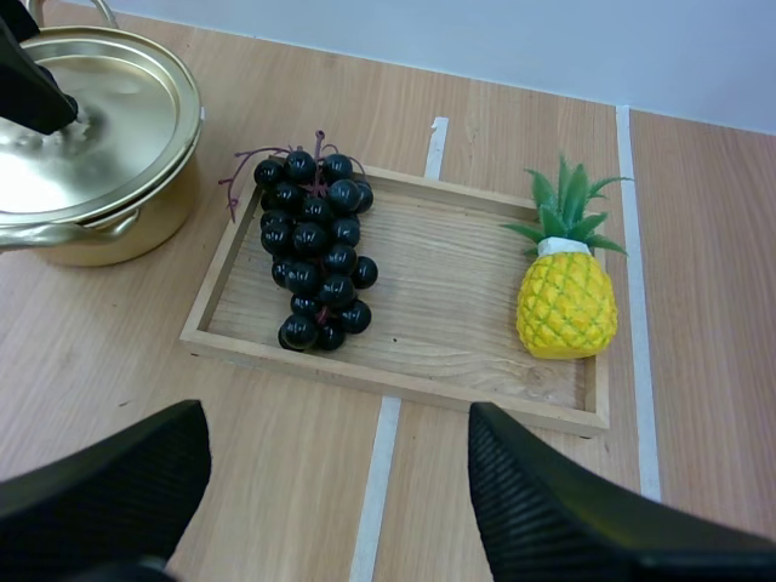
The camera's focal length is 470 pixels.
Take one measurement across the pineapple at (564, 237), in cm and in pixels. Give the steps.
True size ≈ 12.1 cm
Edges: (556, 357), (569, 169)
Size in the image = √((569 - 556)² + (357 - 169)²) = 188 px
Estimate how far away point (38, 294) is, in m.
0.31
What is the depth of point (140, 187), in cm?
26.5
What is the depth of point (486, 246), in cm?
34.4
